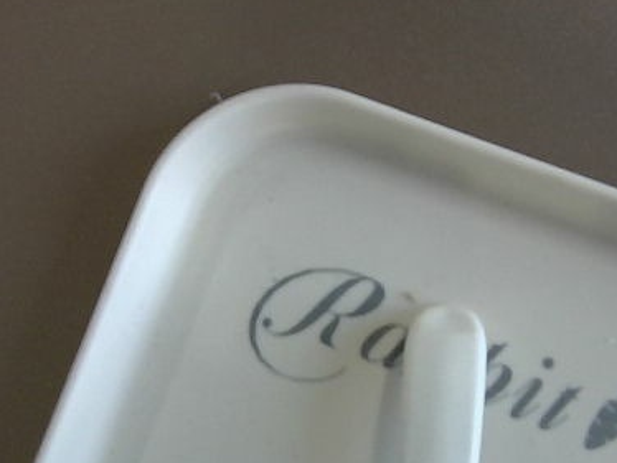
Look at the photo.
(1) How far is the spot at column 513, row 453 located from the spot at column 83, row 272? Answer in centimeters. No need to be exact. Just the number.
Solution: 11
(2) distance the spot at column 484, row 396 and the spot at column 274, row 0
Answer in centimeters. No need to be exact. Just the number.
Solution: 10
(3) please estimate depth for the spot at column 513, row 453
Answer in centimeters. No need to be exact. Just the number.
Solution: 16
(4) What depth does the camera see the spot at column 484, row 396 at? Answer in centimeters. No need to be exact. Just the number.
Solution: 16
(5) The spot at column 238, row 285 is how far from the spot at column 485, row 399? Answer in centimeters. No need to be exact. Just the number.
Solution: 6
